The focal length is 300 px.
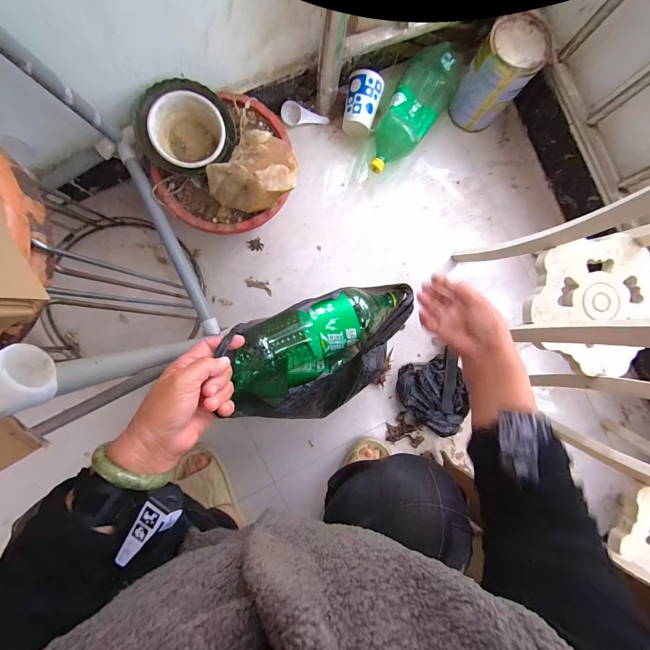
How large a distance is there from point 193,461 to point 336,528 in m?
0.510

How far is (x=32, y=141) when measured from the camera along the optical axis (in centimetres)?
52.6

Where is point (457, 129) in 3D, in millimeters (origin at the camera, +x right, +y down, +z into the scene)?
(326, -481, 739)

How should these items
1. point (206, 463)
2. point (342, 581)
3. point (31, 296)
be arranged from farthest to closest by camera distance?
point (206, 463), point (31, 296), point (342, 581)

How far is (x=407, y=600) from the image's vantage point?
19.7 cm

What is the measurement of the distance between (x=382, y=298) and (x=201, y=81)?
519mm

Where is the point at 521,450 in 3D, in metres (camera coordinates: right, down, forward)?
(0.199, 0.127, 0.303)

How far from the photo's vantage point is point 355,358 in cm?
51.4

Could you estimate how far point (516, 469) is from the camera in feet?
1.002

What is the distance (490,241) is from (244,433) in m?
0.760

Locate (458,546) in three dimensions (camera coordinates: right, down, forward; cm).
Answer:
(15.1, 24.9, 33.8)

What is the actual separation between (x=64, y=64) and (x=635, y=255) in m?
0.914

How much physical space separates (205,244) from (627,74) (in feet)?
2.850

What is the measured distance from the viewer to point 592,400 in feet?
2.431

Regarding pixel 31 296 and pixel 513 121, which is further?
pixel 513 121

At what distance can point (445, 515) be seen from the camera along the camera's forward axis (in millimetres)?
336

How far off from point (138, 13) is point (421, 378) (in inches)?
31.65

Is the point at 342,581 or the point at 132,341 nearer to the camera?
the point at 342,581

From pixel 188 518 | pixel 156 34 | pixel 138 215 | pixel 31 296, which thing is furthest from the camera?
pixel 138 215

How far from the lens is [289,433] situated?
70.8 cm

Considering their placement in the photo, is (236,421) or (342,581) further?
(236,421)

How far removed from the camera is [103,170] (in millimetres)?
646

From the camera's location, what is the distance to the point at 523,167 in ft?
2.452
